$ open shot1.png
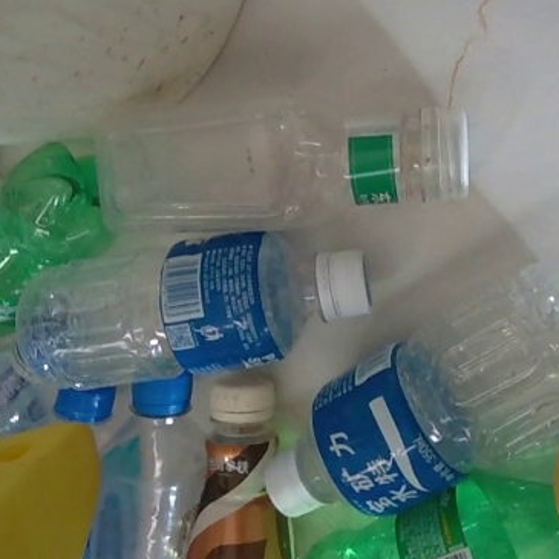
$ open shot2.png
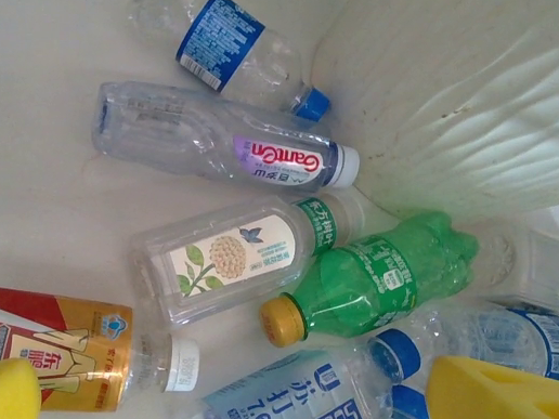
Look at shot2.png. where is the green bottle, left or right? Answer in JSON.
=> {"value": "right"}
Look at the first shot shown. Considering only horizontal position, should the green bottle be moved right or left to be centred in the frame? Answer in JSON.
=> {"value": "right"}
